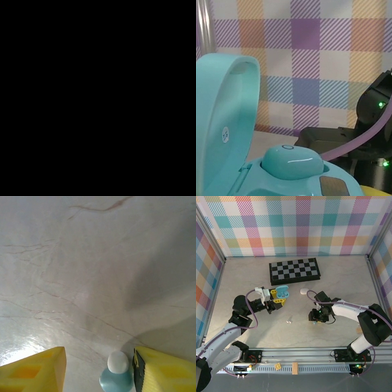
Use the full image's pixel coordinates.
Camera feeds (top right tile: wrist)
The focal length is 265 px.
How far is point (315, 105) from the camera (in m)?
0.834
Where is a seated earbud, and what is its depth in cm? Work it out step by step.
Pixel: (292, 162)
Endpoints: (262, 160), (323, 165)
Span in the image = sqrt((323 - 262)**2 + (165 - 160)**2) = 61 px
Actual span ~ 2.0 cm
Distance from the camera = focal length * actual span / span in the image = 265 * 2.0 / 61 = 8.7 cm
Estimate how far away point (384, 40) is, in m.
0.704
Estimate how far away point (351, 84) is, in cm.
77.2
